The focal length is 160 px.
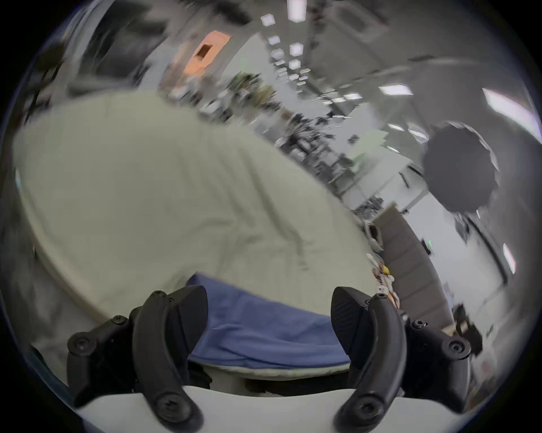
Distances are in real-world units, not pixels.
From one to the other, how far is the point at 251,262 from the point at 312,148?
435.5 centimetres

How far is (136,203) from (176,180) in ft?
0.36

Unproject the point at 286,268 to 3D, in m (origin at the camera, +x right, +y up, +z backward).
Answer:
(0.036, -0.119, -0.360)

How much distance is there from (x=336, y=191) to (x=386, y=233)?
10.107 feet

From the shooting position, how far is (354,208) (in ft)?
9.65

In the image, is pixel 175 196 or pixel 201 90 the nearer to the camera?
pixel 175 196

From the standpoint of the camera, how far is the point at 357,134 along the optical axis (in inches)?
197.38

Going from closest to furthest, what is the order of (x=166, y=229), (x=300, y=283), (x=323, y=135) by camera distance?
(x=166, y=229) → (x=300, y=283) → (x=323, y=135)

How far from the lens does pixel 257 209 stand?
0.43 metres

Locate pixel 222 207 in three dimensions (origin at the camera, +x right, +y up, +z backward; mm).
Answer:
(-108, 22, -347)

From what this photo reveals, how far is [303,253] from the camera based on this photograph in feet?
1.45

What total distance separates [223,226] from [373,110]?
7.05 m

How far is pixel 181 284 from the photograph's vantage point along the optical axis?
19.7 centimetres

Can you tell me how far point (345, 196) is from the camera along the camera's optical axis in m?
3.50

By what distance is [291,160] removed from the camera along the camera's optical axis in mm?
1053

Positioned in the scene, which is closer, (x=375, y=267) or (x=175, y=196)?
(x=175, y=196)

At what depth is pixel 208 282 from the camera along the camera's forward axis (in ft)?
0.73

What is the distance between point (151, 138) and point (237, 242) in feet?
1.21

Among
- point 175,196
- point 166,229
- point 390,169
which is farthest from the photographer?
point 390,169

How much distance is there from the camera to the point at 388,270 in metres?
0.93

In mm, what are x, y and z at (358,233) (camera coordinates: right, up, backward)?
(638, -120, -1055)

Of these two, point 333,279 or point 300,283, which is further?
point 333,279

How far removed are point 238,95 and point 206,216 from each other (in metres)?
5.73
